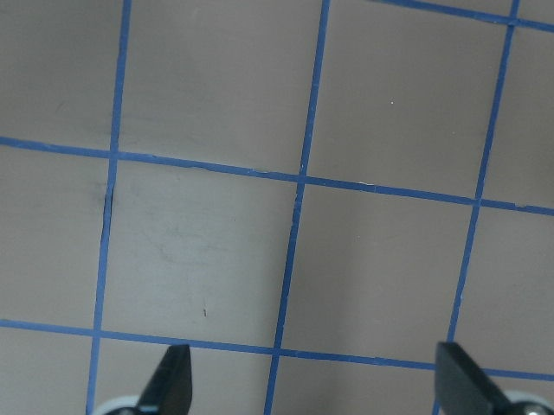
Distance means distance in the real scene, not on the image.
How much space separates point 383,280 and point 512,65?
1.083 feet

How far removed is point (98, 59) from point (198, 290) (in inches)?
12.49

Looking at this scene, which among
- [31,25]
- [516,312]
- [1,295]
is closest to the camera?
[31,25]

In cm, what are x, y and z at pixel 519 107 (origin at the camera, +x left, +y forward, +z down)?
(-31.7, 52.9, -13.2)

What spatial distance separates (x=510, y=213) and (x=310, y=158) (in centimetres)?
28.5

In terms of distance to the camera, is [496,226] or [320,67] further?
[496,226]

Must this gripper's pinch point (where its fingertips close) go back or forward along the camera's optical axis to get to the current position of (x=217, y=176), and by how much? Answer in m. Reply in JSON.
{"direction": "forward", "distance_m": 0.355}

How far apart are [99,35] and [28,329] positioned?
38.8cm

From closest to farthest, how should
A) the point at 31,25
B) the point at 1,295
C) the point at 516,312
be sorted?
the point at 31,25 < the point at 1,295 < the point at 516,312

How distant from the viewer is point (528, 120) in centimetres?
53.2

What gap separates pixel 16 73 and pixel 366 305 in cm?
53.5

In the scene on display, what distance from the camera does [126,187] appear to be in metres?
0.510

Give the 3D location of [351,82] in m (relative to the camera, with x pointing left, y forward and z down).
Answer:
(-0.090, 0.512, -0.159)

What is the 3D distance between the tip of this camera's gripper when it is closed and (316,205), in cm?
37.4

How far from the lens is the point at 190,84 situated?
0.500m

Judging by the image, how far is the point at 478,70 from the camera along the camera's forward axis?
0.520m

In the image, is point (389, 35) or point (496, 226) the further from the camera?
point (496, 226)

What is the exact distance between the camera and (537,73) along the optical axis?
0.525m

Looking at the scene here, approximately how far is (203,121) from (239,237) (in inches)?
6.13

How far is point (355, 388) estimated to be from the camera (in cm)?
56.1

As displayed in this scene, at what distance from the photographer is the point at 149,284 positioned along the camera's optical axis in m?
0.526

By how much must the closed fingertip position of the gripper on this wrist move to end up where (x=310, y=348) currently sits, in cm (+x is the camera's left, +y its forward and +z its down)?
(-2.9, 39.0, 13.7)

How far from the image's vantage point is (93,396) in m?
0.539

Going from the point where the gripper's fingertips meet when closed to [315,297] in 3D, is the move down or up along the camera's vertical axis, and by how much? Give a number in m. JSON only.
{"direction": "down", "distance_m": 0.065}

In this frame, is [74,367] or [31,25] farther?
[74,367]

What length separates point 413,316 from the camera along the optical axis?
21.80 inches

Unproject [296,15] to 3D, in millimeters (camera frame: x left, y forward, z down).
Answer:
(-19, 498, -239)
